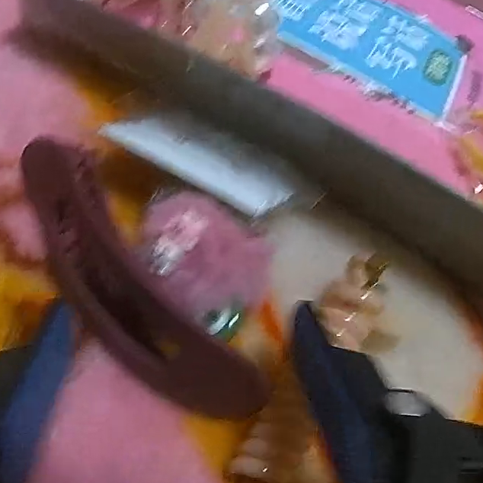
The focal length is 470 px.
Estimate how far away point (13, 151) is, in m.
0.175
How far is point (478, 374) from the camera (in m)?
0.131
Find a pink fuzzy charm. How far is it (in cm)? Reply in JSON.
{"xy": [212, 263], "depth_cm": 12.0}
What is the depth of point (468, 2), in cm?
26.4
